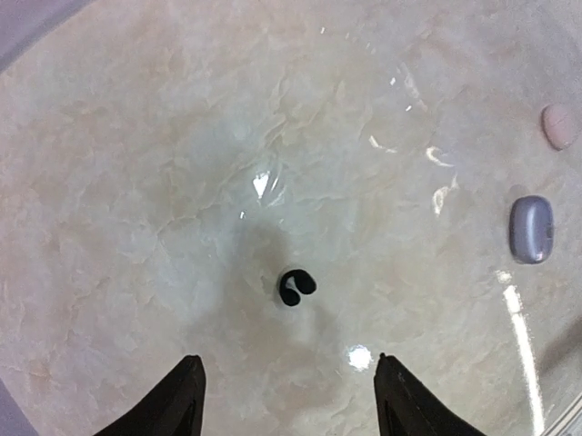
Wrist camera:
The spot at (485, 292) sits 9.3in from the camera.
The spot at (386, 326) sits 8.9in from the camera.
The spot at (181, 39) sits 8.5in from the camera.
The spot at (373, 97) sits 9.0in from the camera.
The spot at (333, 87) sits 8.9in from the camera.
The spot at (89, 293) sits 8.2in from the camera.
